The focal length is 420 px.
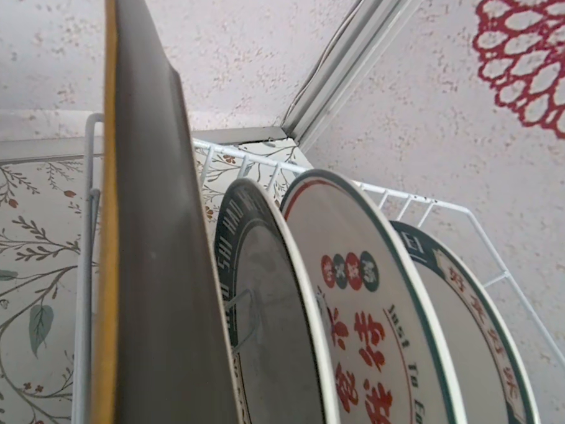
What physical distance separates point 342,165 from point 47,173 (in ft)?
1.316

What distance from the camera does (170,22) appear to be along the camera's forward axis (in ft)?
1.213

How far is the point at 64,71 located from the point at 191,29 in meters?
0.126

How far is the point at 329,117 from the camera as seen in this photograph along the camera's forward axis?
605 mm

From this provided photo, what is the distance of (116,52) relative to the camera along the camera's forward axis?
0.278 ft

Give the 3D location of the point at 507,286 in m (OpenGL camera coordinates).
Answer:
(0.237, -0.076, -0.506)

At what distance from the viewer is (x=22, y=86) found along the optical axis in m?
0.317

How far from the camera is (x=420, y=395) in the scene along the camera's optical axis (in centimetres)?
18.2

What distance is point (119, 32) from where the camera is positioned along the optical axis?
0.091 m

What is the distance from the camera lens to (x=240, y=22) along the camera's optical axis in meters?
0.426

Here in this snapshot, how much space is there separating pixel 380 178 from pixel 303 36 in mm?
196

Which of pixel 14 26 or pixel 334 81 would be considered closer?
pixel 14 26

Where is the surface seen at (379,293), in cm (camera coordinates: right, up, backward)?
(4.3, -3.5, -20.5)

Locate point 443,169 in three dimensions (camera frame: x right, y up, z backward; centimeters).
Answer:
(18.0, 4.6, -52.8)

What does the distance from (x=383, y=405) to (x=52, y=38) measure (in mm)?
329

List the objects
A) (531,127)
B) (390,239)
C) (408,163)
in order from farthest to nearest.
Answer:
(408,163) → (531,127) → (390,239)

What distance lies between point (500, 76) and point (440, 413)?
42.7cm

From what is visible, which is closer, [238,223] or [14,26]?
[238,223]

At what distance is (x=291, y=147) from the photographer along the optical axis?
549mm

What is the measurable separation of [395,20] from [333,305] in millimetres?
388

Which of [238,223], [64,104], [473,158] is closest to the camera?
[238,223]

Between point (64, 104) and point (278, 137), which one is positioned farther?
point (278, 137)

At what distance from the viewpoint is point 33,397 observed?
21.5 cm
